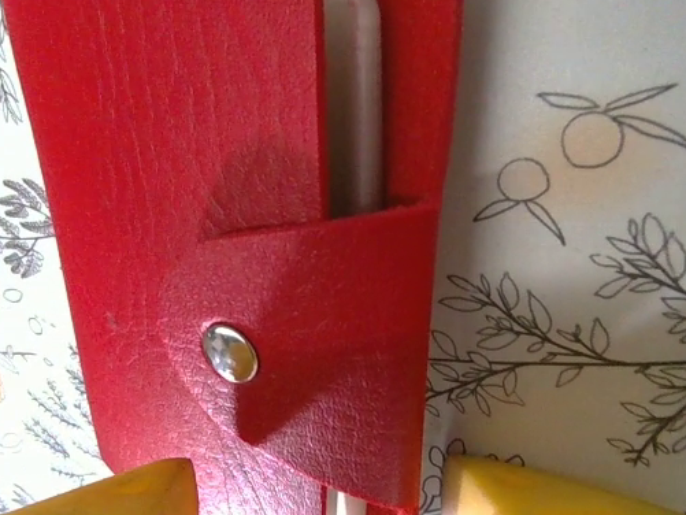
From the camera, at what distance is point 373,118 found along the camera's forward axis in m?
0.067

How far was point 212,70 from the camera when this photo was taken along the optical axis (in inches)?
2.72

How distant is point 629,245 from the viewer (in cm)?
6.6

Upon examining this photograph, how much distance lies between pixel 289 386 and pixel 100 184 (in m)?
0.047

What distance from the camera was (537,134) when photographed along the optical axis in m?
0.067

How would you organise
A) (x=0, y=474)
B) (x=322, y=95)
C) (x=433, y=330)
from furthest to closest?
(x=0, y=474), (x=433, y=330), (x=322, y=95)

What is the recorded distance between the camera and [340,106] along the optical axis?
6.7 cm

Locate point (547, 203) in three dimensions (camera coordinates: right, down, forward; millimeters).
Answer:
(26, -7, 70)

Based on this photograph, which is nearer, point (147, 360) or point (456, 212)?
point (456, 212)

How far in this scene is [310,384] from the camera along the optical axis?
0.075 meters

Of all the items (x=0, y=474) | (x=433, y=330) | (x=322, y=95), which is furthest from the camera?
(x=0, y=474)

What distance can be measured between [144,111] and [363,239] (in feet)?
0.128

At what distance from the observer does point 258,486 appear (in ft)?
0.301

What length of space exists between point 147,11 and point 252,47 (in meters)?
0.018

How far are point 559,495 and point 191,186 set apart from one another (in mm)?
68

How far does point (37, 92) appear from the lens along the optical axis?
9.1 centimetres

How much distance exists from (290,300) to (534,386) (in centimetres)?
3.8

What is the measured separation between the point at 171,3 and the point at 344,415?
60mm

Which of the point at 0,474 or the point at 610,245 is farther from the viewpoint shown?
the point at 0,474

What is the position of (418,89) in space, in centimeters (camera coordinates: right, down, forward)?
(0.9, -2.0, 6.6)

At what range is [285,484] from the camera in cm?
8.8

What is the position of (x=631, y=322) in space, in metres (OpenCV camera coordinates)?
(0.037, 0.008, 0.069)
